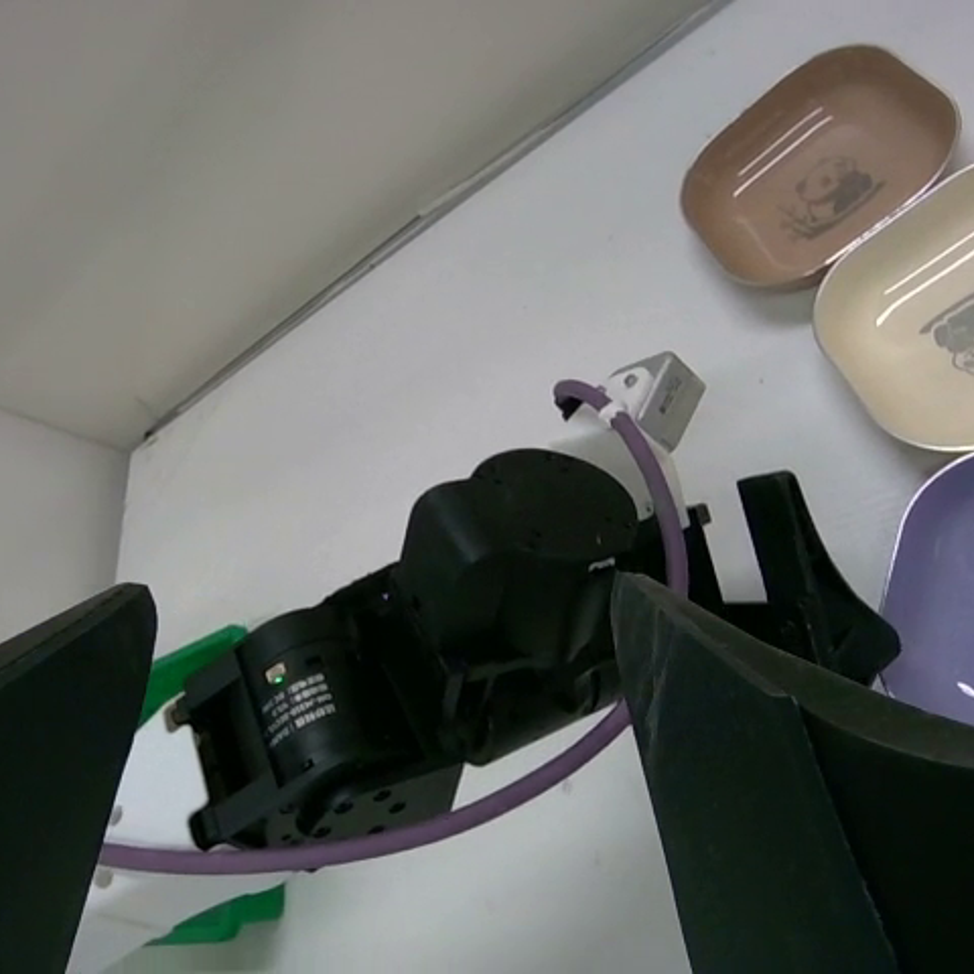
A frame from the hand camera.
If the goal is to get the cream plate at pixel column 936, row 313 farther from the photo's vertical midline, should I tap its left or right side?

left

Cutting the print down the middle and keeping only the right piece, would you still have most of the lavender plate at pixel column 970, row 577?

yes

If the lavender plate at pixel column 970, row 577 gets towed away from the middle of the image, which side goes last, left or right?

left

